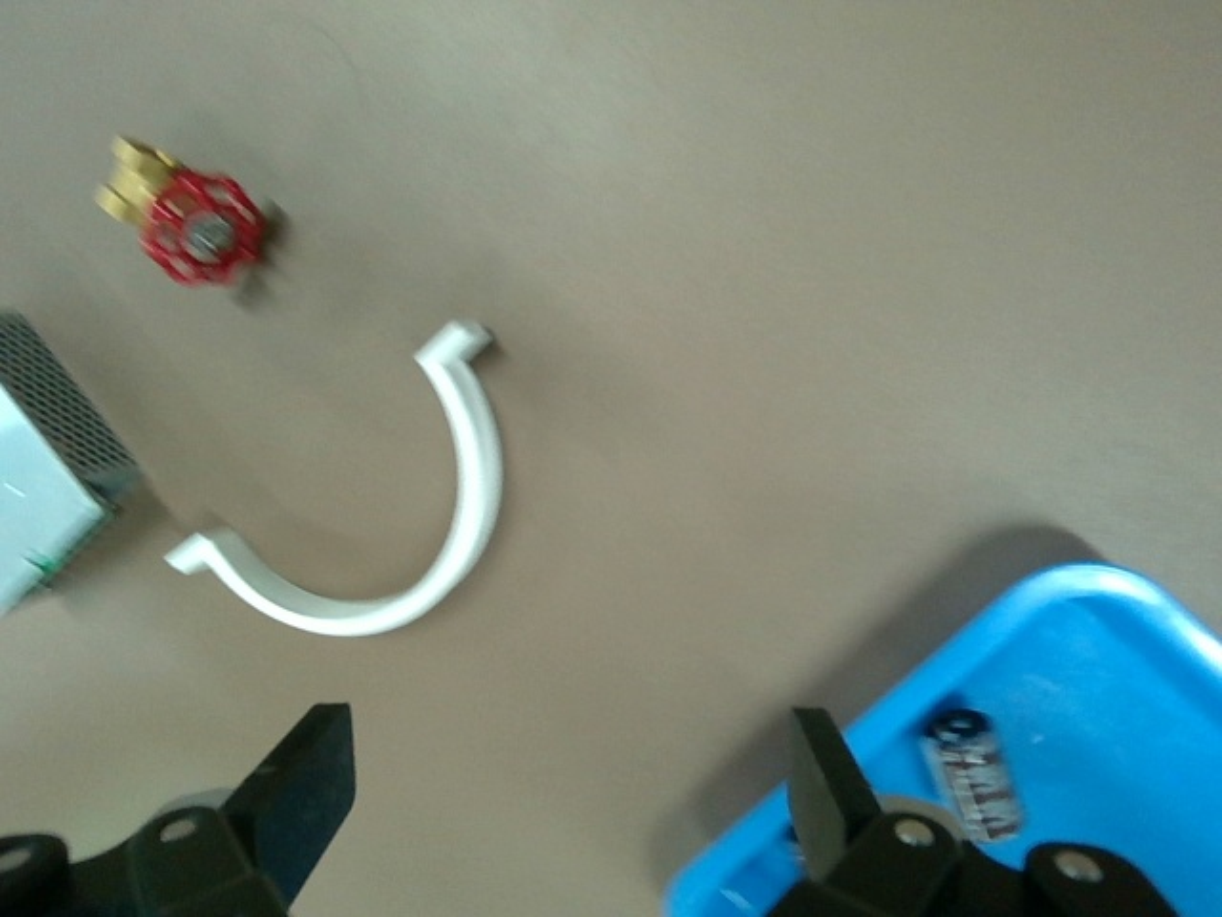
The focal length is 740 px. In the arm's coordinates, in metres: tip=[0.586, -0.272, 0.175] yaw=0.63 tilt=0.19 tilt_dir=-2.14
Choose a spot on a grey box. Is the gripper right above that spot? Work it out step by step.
Grey box: at (39, 478)
Where the gripper would land: (665, 539)
Offset right in the picture ≈ -0.300 m
Offset up in the picture ≈ 0.032 m
Picture right, in the arm's axes = (cos(yaw), sin(yaw)) = (cos(0.63), sin(0.63)) = (0.808, 0.589)
Picture up, in the arm's axes = (-sin(yaw), cos(yaw)) = (-0.589, 0.808)
Move = offset right × picture right + offset up × picture up = -0.300 × (0.808, 0.589) + 0.032 × (-0.589, 0.808) = (-0.261, -0.151) m
New position = tip + move = (0.586, -0.272) + (-0.261, -0.151) = (0.325, -0.423) m
Distance to move = √((-0.261)² + (-0.151)²) = 0.302 m
Lined up (within 0.02 m)? 0.302 ≥ 0.02, so no
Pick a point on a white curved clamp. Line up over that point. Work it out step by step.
White curved clamp: at (457, 551)
Where the gripper would land: (665, 539)
Offset right in the picture ≈ -0.091 m
Offset up in the picture ≈ -0.001 m
Picture right, in the arm's axes = (cos(yaw), sin(yaw)) = (cos(0.63), sin(0.63)) = (0.808, 0.589)
Picture up, in the arm's axes = (-sin(yaw), cos(yaw)) = (-0.589, 0.808)
Move = offset right × picture right + offset up × picture up = -0.091 × (0.808, 0.589) + (-0.001) × (-0.589, 0.808) = (-0.073, -0.054) m
New position = tip + move = (0.586, -0.272) + (-0.073, -0.054) = (0.513, -0.326) m
Distance to move = √((-0.073)² + (-0.054)²) = 0.091 m
Already lined up (within 0.02 m)? 0.091 ≥ 0.02, so no
